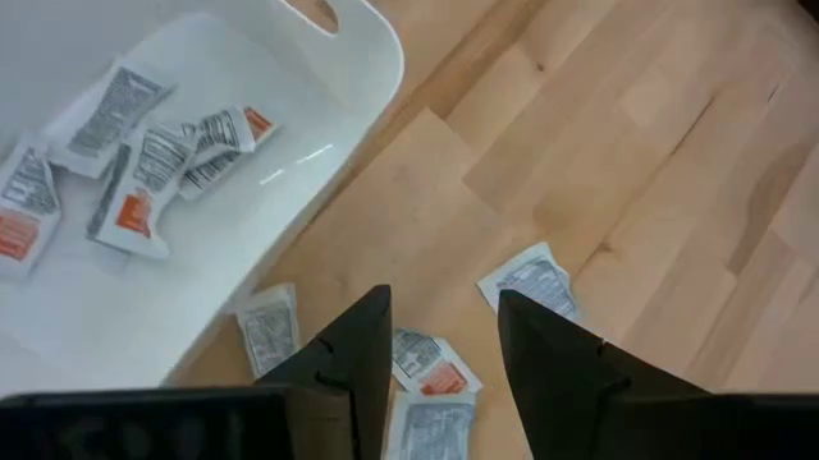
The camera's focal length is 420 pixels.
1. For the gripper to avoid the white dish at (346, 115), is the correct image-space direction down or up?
Down.
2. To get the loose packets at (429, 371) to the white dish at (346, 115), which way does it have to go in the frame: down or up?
Up.
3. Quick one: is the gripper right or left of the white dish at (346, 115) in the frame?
Right.
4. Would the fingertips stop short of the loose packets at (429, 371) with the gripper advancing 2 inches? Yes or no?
Yes.
